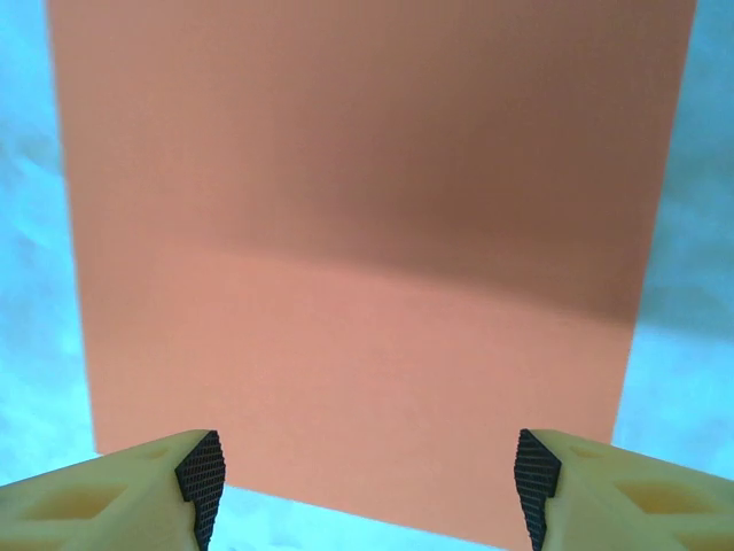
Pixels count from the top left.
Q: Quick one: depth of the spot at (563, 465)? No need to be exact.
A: 0.07 m
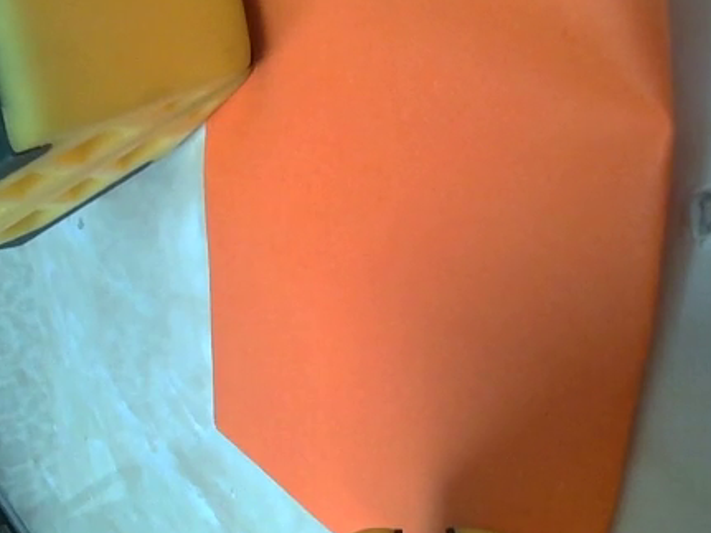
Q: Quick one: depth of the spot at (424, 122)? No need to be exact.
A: 0.09 m
